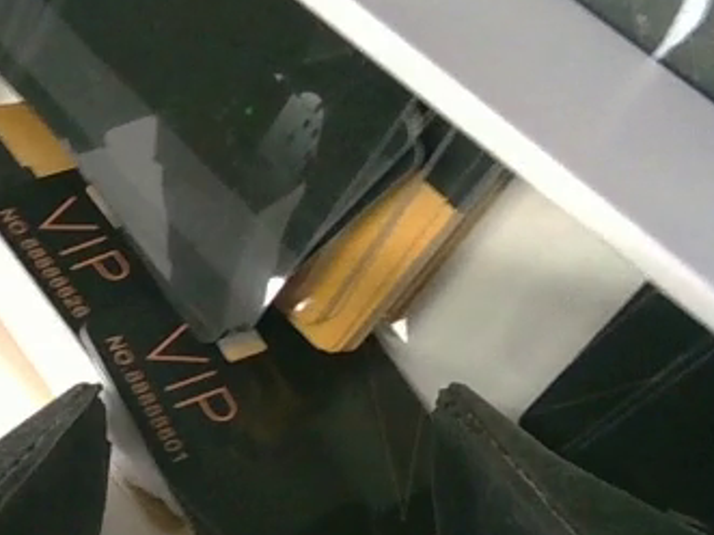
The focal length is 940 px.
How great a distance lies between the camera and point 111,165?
0.162 metres

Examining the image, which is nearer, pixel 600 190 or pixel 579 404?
pixel 600 190

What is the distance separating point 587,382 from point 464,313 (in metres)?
0.025

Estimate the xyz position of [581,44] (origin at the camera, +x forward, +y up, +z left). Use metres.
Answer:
(0.140, 0.032, -0.032)

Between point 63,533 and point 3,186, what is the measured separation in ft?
0.225

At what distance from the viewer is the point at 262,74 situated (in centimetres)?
14.4

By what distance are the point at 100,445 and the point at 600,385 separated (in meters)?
0.083

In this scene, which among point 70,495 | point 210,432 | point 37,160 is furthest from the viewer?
point 37,160

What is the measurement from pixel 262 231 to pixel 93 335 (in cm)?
3.3

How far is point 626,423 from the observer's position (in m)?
0.159

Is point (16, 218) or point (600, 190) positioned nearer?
point (600, 190)

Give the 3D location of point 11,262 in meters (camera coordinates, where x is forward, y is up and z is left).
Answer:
(0.157, 0.001, 0.059)

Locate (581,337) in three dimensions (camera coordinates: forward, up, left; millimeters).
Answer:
(165, -12, -38)

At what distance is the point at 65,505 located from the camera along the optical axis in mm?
123

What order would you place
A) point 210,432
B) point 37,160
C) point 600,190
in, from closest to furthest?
point 600,190 → point 210,432 → point 37,160

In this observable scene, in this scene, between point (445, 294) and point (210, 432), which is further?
point (445, 294)

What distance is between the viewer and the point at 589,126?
0.114 m

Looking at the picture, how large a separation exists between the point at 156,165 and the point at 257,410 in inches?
1.76

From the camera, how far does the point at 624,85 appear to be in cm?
13.4

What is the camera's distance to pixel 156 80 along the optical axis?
15.3 centimetres

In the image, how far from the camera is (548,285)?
0.165 meters

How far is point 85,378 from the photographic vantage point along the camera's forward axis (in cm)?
15.0

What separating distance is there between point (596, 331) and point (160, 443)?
0.075 m
